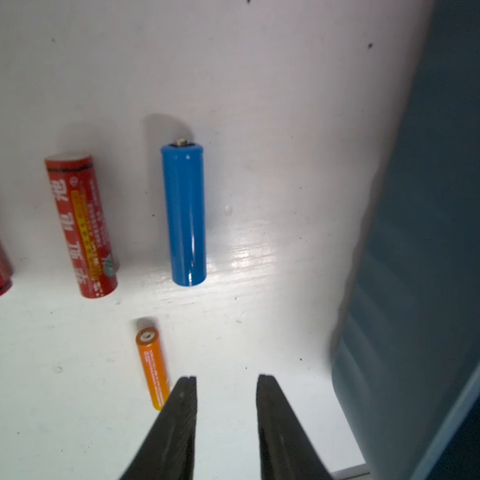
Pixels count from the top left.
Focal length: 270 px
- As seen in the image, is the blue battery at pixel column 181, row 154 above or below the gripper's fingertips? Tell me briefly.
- The blue battery at pixel column 181, row 154 appears above the gripper's fingertips in the image.
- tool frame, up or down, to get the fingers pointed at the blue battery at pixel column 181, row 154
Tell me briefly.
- It's up in the gripper's frame.
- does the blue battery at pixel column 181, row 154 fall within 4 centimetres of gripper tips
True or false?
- False.
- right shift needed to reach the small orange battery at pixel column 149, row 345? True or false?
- False.
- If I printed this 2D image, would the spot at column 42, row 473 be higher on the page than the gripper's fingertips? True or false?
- False.
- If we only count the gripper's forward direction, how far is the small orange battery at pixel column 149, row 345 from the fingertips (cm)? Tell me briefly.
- It's 2.2 centimetres.
